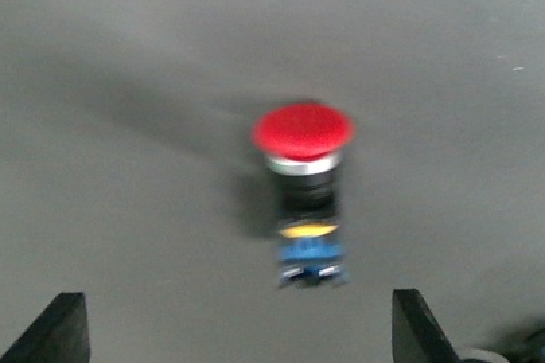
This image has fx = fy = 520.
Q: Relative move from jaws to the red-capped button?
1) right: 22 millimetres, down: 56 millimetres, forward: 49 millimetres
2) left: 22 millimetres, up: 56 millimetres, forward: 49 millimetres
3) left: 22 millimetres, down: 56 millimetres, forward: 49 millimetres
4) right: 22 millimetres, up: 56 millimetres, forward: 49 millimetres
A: 4
